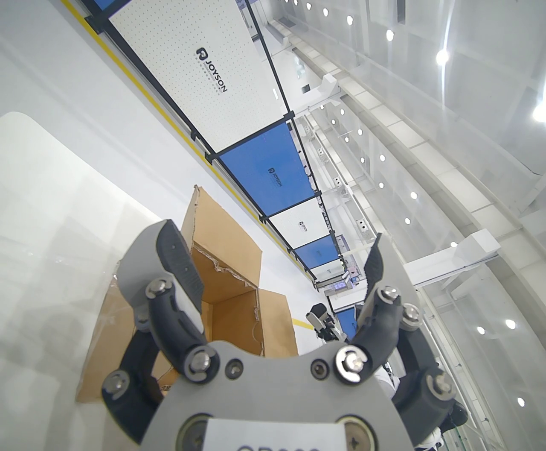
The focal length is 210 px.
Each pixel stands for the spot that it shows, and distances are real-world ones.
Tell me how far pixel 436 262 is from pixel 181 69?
7.75 metres

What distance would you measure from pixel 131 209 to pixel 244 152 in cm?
223.6

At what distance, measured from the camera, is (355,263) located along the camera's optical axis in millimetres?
7007

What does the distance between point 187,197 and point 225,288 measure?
1454mm

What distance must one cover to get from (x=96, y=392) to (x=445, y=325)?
9793 millimetres

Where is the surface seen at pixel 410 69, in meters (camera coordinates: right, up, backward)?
(4.401, 5.201, -6.404)

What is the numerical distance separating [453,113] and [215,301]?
855.3cm

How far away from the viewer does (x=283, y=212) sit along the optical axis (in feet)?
11.72

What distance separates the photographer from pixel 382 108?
790.5cm

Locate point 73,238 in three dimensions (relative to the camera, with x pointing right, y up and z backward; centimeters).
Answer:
(-36.0, -2.3, -33.9)

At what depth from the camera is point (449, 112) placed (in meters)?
5.98

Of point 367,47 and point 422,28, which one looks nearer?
point 422,28

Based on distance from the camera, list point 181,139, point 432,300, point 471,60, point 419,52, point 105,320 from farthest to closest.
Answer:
point 432,300 > point 419,52 > point 471,60 > point 181,139 > point 105,320

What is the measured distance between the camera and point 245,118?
7.246ft

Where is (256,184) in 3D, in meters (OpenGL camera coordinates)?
(-0.305, 0.595, -2.965)

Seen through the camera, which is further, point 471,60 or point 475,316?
point 475,316

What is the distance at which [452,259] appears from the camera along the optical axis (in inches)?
238.02

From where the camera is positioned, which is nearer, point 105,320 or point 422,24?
point 105,320

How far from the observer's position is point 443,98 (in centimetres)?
591.5

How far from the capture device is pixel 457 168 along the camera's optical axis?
21.021 ft

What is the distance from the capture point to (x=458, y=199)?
6.06 metres

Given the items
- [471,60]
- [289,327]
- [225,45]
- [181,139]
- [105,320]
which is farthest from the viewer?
[471,60]

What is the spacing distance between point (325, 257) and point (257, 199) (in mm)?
2813
